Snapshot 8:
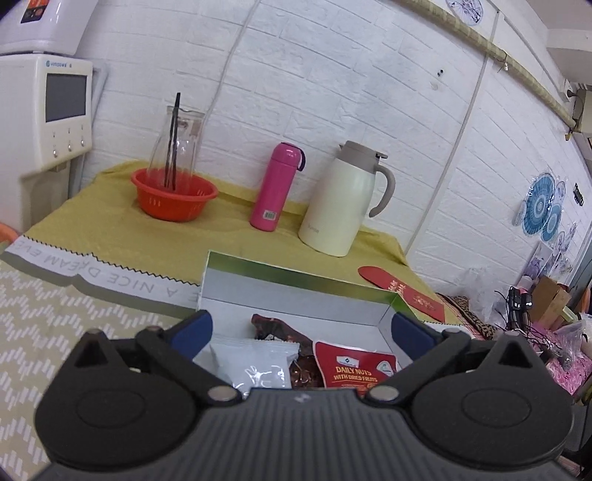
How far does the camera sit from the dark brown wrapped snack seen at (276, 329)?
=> Approx. 0.295 m.
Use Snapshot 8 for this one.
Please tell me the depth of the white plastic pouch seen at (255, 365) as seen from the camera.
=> Approx. 0.219 m.
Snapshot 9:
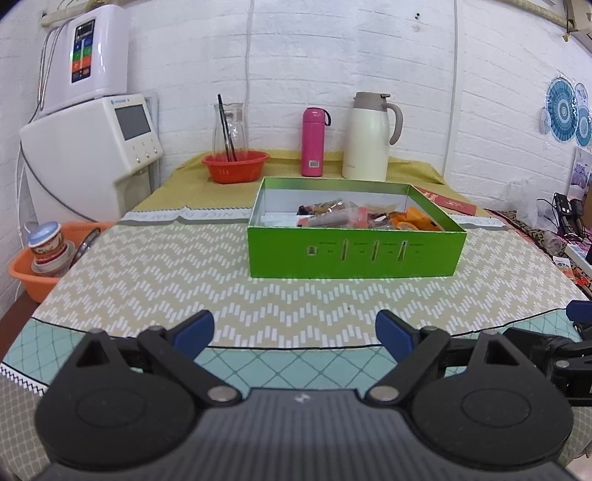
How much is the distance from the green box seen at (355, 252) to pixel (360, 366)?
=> Approx. 0.138 m.
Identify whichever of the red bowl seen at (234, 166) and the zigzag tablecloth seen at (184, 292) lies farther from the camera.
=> The red bowl.
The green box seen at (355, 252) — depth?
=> Approx. 0.319 m.
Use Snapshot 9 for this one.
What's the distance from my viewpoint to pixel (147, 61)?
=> Approx. 0.613 m.
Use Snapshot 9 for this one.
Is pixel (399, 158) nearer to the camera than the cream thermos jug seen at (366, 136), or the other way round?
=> The cream thermos jug seen at (366, 136).
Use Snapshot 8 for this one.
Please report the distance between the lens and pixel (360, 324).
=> Approx. 0.406 m.
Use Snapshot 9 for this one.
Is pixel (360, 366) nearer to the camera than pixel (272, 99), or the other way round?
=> Pixel (360, 366).
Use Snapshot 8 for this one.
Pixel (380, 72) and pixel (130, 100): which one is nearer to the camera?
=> Pixel (130, 100).
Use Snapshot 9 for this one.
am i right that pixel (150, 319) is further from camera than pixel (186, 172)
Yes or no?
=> No.
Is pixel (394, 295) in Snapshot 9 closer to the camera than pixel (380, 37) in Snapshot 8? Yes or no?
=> Yes.
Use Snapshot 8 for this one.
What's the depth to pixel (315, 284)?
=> Approx. 0.354 m.
